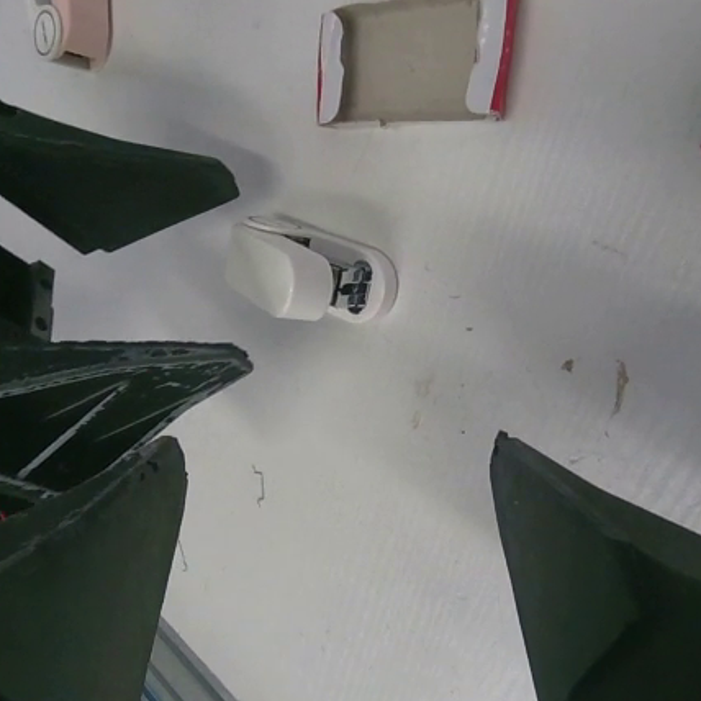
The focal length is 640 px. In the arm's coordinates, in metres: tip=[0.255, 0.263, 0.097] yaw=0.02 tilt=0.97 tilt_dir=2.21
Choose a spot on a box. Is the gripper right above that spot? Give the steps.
Box: at (425, 58)
Spot straight below the gripper: (498, 402)
Offset right in the picture ≈ -0.030 m
Offset up in the picture ≈ 0.113 m
Picture right, in the arm's axes = (cos(yaw), sin(yaw)) = (cos(0.02), sin(0.02)) = (1.000, 0.020)
Picture up, in the arm's axes = (-sin(yaw), cos(yaw)) = (-0.020, 1.000)
Move = offset right × picture right + offset up × picture up = -0.030 × (1.000, 0.020) + 0.113 × (-0.020, 1.000) = (-0.032, 0.112) m
New position = tip + move = (0.255, 0.263) + (-0.032, 0.112) = (0.223, 0.375) m
Length of the move = √((-0.032)² + 0.112²) = 0.116 m
Lined up (within 0.02 m)? 0.116 ≥ 0.02, so no
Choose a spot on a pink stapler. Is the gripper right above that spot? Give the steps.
Pink stapler: at (74, 18)
Spot straight below the gripper: (498, 402)
Offset right in the picture ≈ -0.220 m
Offset up in the picture ≈ 0.165 m
Picture right, in the arm's axes = (cos(yaw), sin(yaw)) = (cos(0.02), sin(0.02)) = (1.000, 0.020)
Picture up, in the arm's axes = (-sin(yaw), cos(yaw)) = (-0.020, 1.000)
Move = offset right × picture right + offset up × picture up = -0.220 × (1.000, 0.020) + 0.165 × (-0.020, 1.000) = (-0.223, 0.161) m
New position = tip + move = (0.255, 0.263) + (-0.223, 0.161) = (0.032, 0.424) m
Length of the move = √((-0.223)² + 0.161²) = 0.275 m
Lined up (within 0.02 m)? 0.275 ≥ 0.02, so no
